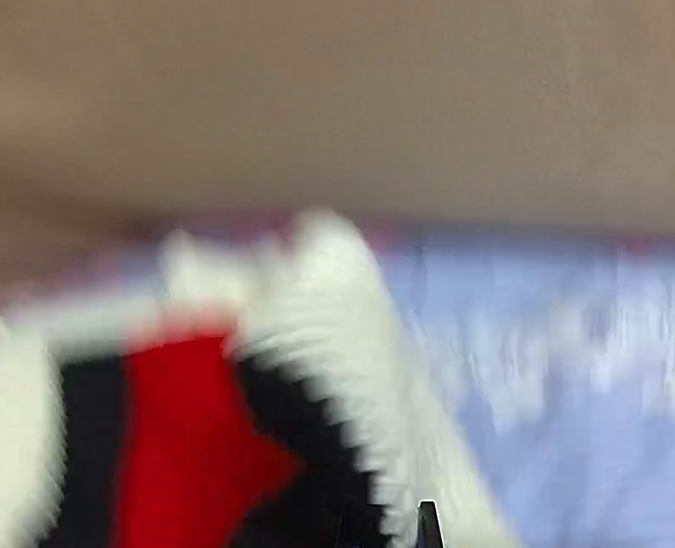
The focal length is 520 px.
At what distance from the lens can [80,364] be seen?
25.0 centimetres

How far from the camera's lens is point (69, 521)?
7.57 inches

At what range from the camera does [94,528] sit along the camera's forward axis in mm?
185

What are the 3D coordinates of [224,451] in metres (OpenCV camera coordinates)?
(-0.046, 0.068, 0.195)

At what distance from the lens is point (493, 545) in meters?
0.116

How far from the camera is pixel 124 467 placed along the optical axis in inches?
7.98

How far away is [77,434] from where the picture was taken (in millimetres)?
223

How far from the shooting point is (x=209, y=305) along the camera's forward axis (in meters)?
0.274

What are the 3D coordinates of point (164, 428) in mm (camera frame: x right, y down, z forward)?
(-75, 63, 210)

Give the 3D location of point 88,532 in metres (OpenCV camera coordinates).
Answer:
(-0.110, 0.102, 0.185)

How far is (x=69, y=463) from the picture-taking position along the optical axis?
21.4 cm

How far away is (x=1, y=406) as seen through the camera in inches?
9.70
